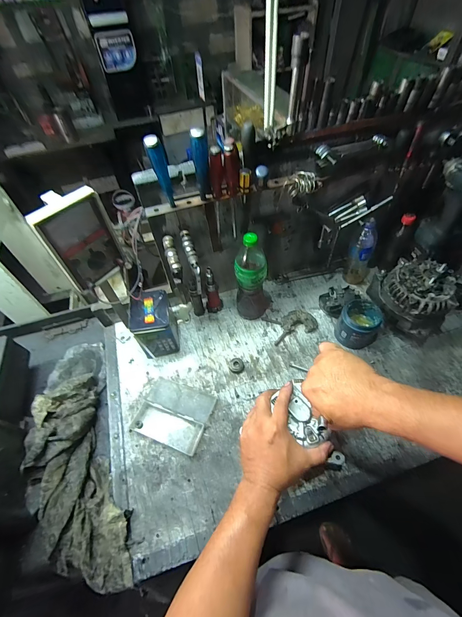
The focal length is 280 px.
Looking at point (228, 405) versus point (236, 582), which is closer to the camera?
point (236, 582)

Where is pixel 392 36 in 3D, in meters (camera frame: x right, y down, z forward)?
(1.010, -1.696, 1.733)

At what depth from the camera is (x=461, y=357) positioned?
71.0 centimetres

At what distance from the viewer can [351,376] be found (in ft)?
1.232

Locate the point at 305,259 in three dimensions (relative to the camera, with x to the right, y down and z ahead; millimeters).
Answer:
(238, -157, 888)

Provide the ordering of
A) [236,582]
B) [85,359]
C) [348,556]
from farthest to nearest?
1. [348,556]
2. [85,359]
3. [236,582]

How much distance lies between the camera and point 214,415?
0.654 metres

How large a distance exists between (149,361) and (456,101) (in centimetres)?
95.7

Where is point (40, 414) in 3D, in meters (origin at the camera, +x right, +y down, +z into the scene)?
(-0.428, 0.237, 0.625)

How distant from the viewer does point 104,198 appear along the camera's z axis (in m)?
2.429

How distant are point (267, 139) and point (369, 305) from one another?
18.23 inches

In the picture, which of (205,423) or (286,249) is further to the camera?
(286,249)

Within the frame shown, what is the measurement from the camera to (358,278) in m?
0.887

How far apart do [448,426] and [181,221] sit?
573 mm

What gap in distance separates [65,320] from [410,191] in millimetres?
1082

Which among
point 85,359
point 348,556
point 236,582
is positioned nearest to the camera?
point 236,582

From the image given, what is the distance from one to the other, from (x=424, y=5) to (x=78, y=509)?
2.778 metres

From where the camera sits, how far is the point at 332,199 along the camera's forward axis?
2.346ft

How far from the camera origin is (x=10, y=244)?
1.030m

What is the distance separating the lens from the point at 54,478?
563 millimetres

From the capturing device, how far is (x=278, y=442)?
44.4 cm

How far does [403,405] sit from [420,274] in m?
0.450
